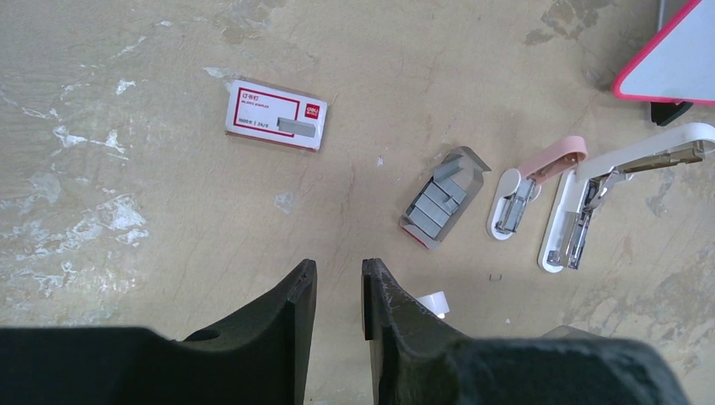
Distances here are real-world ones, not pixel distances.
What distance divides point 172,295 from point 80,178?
3.99 inches

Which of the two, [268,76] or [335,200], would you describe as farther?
[335,200]

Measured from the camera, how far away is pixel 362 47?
28.9 cm

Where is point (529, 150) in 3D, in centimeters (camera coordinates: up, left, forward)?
(5.4, -16.1, 35.0)

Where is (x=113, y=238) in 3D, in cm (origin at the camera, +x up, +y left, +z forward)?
(-2.3, 17.5, 25.1)

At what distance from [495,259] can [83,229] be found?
339 mm

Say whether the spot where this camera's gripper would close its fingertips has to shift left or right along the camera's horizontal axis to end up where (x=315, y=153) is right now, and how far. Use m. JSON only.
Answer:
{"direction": "left", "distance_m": 0.030}

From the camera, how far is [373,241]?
31.1cm

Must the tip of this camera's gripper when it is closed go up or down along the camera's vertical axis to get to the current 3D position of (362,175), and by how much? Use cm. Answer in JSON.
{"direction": "up", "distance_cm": 5.0}

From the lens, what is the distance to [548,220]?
0.37 metres

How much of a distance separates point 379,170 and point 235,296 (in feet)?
0.50

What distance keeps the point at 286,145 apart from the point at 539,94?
0.809 feet

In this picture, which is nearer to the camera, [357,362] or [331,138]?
[331,138]

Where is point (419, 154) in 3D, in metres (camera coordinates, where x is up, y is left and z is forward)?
(0.044, -0.049, 0.315)

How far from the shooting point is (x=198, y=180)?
26.4cm

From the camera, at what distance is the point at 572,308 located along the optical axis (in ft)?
1.28

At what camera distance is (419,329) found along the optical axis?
7.8cm

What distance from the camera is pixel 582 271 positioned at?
38.9 centimetres

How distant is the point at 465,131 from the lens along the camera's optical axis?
1.070 feet

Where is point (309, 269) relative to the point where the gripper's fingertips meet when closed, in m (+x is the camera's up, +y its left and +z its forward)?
(0.003, 0.011, -0.020)

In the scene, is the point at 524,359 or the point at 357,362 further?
the point at 357,362

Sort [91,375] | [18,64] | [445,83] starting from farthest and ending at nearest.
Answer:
[445,83] > [18,64] > [91,375]

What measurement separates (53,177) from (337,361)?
0.25 meters

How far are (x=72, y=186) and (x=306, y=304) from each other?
226 millimetres

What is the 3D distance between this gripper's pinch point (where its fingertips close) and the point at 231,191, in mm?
158

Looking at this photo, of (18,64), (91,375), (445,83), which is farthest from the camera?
(445,83)

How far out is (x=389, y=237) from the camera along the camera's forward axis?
12.39 inches
